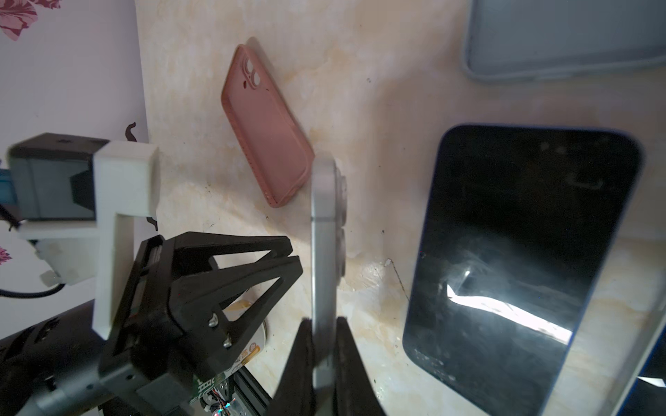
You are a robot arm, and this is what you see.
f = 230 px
Tell me the depth offset from the silver phone at pixel (325, 234) to point (567, 248). Report lengths in centimeters. Format: JSON
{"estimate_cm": 3.4}
In this picture, how far from the camera is point (410, 93)? Report lengths in centimeters. Format: JSON
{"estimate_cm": 14.5}
Estimate the camera's range to point (215, 14). Report lengths in centimeters. Format: JSON
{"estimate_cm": 27.9}
I need to know if point (479, 231) is closer than 9.3 centimetres to the camera. Format: JSON
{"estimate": false}
